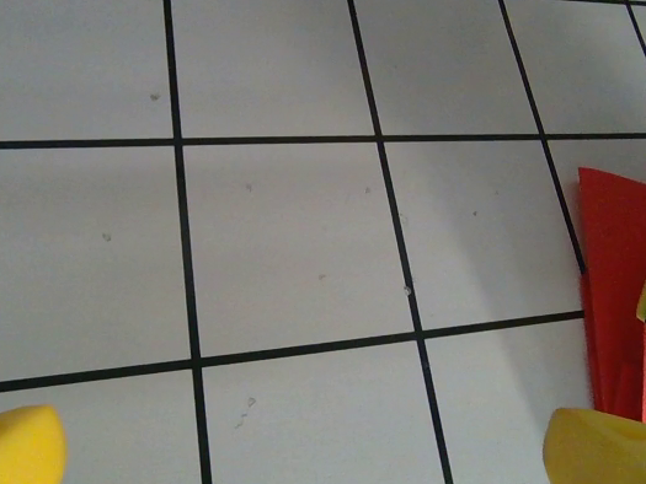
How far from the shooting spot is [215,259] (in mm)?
208

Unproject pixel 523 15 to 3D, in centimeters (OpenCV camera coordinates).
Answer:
(12.3, -14.0, 30.8)

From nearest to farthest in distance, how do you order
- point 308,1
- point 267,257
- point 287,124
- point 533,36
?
point 267,257 → point 287,124 → point 308,1 → point 533,36

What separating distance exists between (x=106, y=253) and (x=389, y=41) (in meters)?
0.188

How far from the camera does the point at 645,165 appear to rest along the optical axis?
0.295 meters

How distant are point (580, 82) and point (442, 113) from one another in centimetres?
10.1

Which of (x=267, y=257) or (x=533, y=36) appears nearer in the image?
(x=267, y=257)

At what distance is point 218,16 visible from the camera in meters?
0.248

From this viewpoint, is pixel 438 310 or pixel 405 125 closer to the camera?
pixel 438 310

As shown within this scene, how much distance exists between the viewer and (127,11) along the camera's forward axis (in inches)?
9.26

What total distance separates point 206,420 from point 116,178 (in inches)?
4.31

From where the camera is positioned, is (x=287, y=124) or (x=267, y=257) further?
(x=287, y=124)

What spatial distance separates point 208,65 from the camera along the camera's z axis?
238 millimetres

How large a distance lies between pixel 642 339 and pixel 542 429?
7.5 cm

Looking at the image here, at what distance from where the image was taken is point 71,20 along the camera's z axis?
226 mm

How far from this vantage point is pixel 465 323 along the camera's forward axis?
0.758ft

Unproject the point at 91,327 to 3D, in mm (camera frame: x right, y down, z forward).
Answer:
(-91, 34, 186)

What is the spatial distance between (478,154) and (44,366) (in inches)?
8.96

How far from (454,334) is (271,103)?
0.464 feet

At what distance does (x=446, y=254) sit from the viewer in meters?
0.240

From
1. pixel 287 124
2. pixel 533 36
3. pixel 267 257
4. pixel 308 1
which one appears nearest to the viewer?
pixel 267 257

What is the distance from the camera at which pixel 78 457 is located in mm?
171

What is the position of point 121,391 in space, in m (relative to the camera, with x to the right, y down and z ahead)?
(-0.078, 0.058, 0.182)
